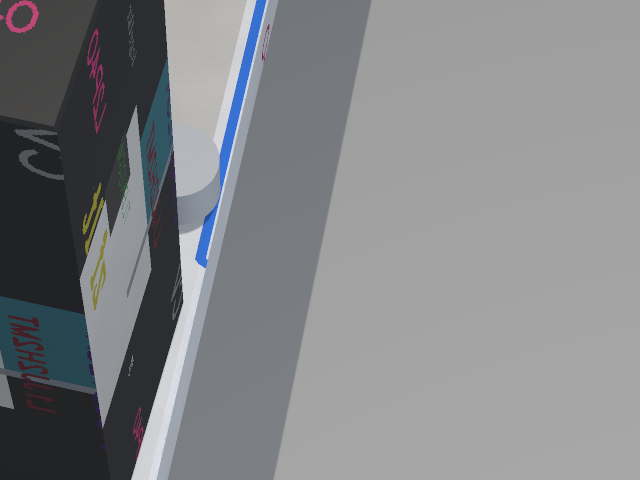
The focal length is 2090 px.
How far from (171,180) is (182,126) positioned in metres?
0.082

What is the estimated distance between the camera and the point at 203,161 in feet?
2.097

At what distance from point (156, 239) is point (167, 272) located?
32mm

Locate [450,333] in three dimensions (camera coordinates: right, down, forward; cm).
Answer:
(9.3, 6.6, 148.5)

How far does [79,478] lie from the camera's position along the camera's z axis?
1.882 feet

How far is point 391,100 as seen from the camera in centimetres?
158.0

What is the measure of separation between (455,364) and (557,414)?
3.13 inches

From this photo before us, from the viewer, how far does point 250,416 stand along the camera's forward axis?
1.450 meters

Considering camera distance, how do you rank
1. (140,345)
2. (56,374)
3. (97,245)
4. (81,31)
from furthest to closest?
(140,345)
(56,374)
(97,245)
(81,31)

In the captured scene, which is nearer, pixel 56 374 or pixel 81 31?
pixel 81 31

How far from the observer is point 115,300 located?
1.702 ft

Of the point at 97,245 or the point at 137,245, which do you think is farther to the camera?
the point at 137,245

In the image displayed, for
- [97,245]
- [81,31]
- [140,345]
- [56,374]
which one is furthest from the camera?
[140,345]

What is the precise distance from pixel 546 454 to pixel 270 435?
0.626ft

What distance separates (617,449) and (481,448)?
0.309 ft

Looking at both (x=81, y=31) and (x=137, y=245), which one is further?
(x=137, y=245)

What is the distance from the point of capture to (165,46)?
0.513 metres

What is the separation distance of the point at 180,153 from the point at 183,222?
0.022 metres

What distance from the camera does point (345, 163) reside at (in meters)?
1.552

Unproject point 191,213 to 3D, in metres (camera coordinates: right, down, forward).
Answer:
(-0.040, -0.008, 0.643)

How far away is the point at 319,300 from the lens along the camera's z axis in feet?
4.906

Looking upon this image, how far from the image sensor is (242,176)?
1.544m

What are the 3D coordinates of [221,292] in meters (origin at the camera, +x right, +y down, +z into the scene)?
(-0.070, 0.038, 1.496)
